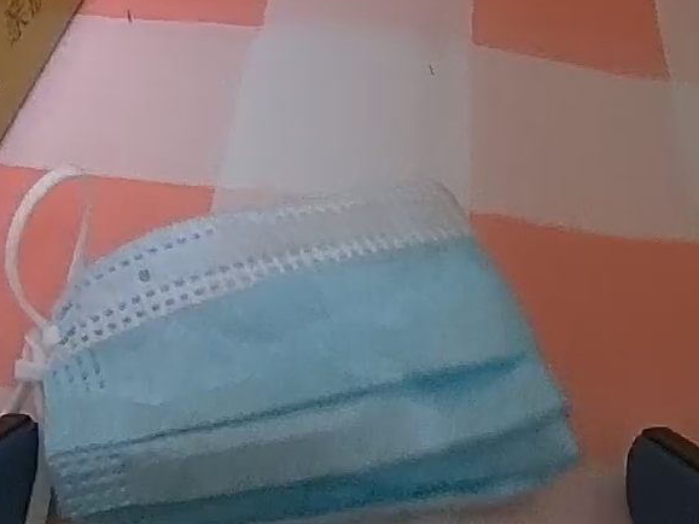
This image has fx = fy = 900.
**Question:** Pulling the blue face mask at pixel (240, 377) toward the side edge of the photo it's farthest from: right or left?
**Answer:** right

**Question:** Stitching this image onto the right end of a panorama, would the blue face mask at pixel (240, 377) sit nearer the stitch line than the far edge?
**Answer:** yes

